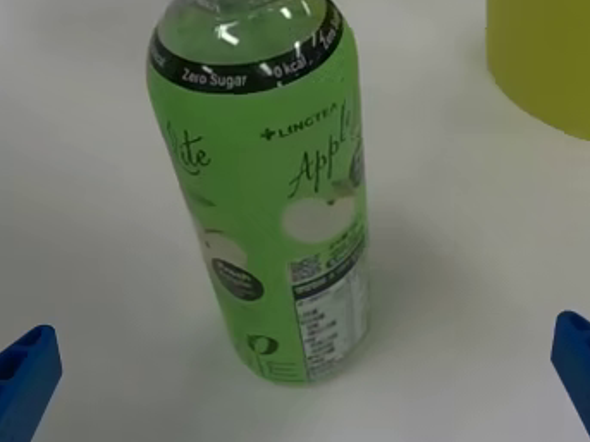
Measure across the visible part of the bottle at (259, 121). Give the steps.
True size ≈ 5.9 cm
Edge pixels: (161, 127), (360, 116)
Size in the image = √((360 − 161)² + (127 − 116)²) = 199 px
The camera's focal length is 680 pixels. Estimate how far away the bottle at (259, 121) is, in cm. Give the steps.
Distance = focal length × true size ÷ size in the image = 680 × 5.9 ÷ 199 = 20.2 cm
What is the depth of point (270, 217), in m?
0.205
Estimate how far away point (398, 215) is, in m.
0.349
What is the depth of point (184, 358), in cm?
30.1
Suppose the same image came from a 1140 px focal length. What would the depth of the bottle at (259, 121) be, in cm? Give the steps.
Distance = focal length × true size ÷ size in the image = 1140 × 5.9 ÷ 199 = 33.8 cm
